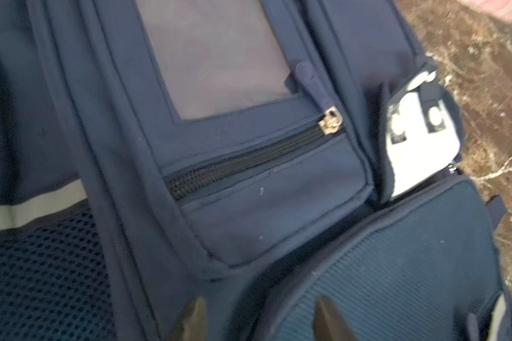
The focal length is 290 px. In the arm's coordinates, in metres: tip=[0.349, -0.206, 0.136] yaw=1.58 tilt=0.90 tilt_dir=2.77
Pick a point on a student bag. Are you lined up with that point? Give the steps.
Student bag: at (214, 177)
Going straight down, the gripper lands at: (229, 304)
Offset right in the image ≈ -0.009 m
Offset up in the image ≈ 0.049 m
Image right, in the arm's axes = (cos(yaw), sin(yaw)) = (cos(1.58), sin(1.58)) = (-0.009, 1.000)
Image up, in the arm's axes = (-sin(yaw), cos(yaw)) = (-1.000, -0.009)
Move = offset right · image right + offset up · image up = -0.009 · (-0.009, 1.000) + 0.049 · (-1.000, -0.009) = (-0.049, -0.009) m
Target = tip + move = (0.349, -0.206) + (-0.049, -0.009) = (0.300, -0.215) m
Distance to move = √((-0.049)² + (-0.009)²) = 0.050 m
Lined up (within 0.02 m)? 0.050 ≥ 0.02, so no
